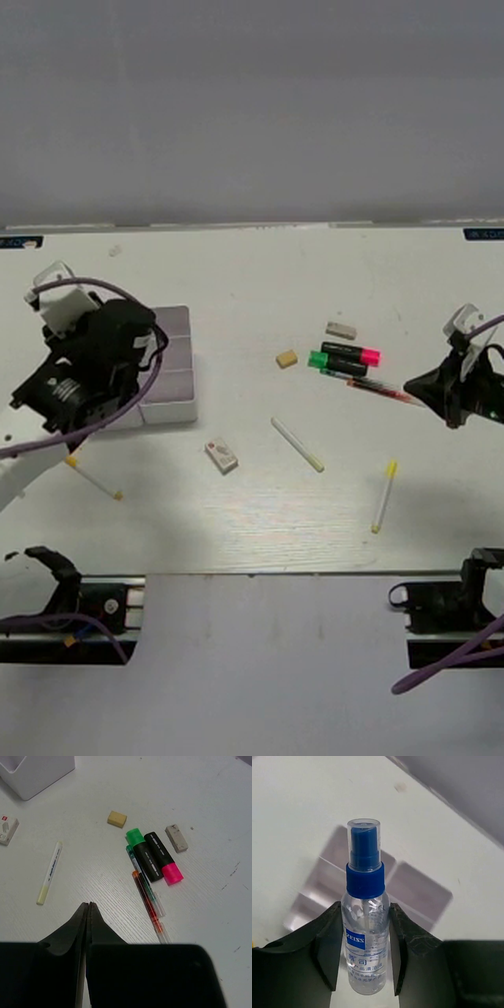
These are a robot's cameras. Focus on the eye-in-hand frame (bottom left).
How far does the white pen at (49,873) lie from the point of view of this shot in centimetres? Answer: 36.5
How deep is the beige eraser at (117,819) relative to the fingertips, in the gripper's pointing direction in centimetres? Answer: 26.6
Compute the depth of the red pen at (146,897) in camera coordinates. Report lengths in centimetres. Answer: 34.6
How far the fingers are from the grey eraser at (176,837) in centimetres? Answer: 29.6
